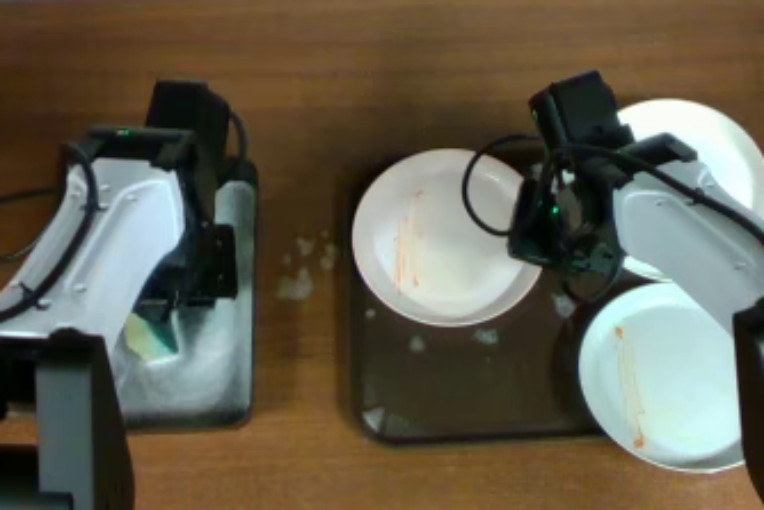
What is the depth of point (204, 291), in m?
0.840
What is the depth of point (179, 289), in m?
0.823
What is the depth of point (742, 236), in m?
0.597
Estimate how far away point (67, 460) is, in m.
0.498
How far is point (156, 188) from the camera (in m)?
0.637
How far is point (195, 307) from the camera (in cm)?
85.4
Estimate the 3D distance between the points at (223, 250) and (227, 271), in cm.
1.8
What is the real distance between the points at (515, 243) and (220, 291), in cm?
24.6
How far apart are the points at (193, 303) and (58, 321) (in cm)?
33.6
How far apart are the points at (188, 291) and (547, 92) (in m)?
0.323
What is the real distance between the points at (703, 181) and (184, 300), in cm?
41.6
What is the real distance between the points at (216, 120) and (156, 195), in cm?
16.4
